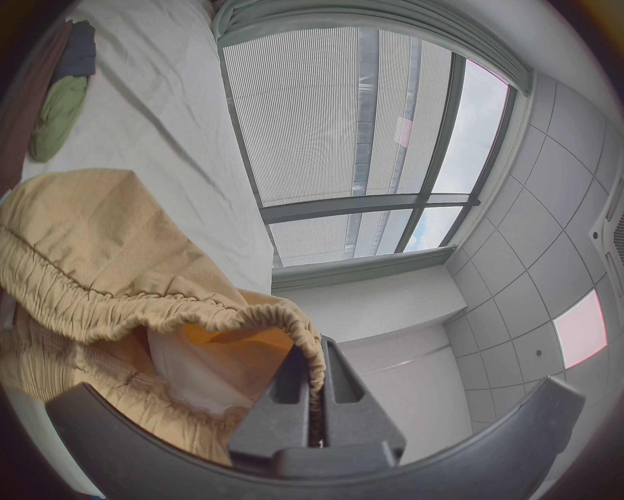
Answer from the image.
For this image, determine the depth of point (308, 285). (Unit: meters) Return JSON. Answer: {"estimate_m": 2.19}
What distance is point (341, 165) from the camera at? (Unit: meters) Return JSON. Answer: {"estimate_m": 1.25}
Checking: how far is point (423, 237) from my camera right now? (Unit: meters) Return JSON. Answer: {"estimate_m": 2.05}
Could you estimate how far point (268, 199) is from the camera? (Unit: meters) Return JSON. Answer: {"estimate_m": 1.41}
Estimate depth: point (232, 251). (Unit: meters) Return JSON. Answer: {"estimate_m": 0.75}
